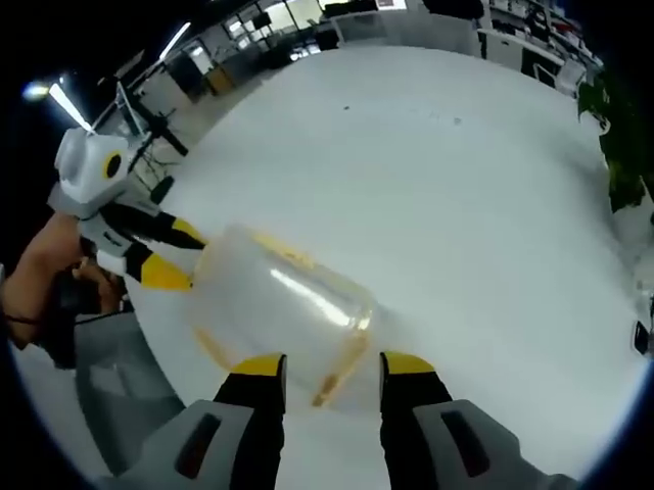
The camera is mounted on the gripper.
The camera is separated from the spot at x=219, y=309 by 25.5cm.
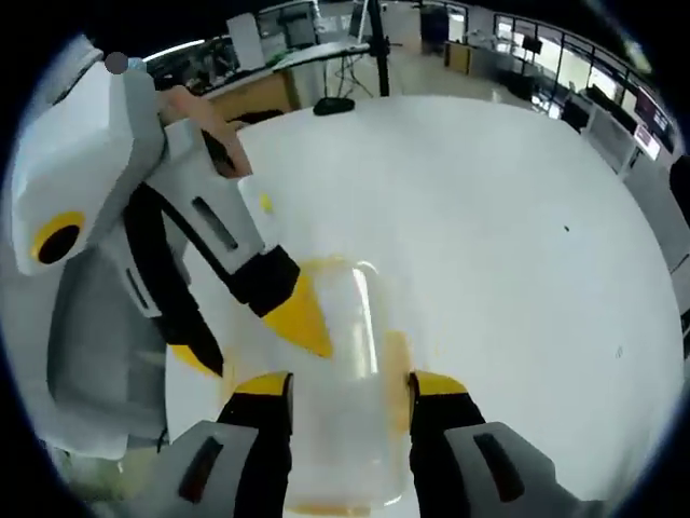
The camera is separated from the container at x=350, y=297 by 22.4cm.
